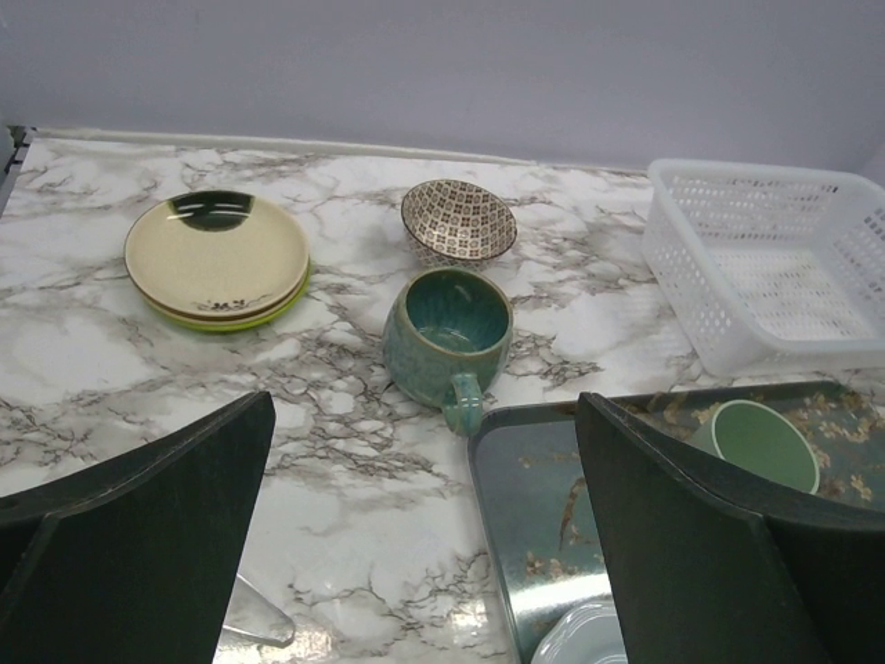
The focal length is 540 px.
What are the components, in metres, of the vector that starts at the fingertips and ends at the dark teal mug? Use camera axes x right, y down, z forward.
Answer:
(0.010, -0.034, 0.344)
